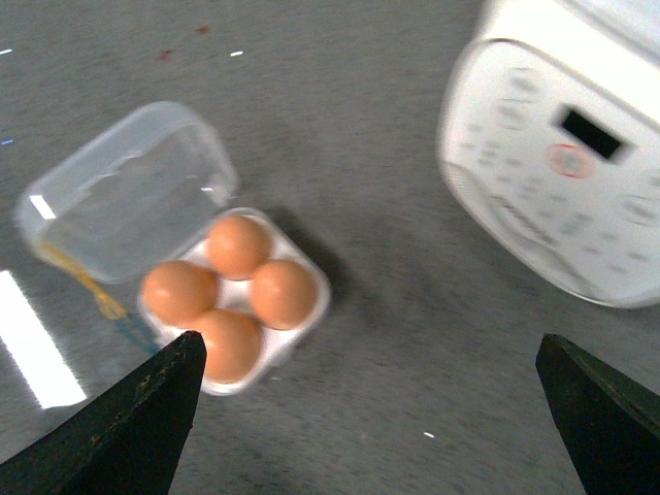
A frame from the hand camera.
Not the length, the width: how wide is the orange-brown egg seen at (283, 291) (centimetres)? Format: JSON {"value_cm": 4.0}
Give me the range from the camera to the orange-brown egg seen at (283, 291). Use centimetres. Format: JSON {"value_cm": 23.3}
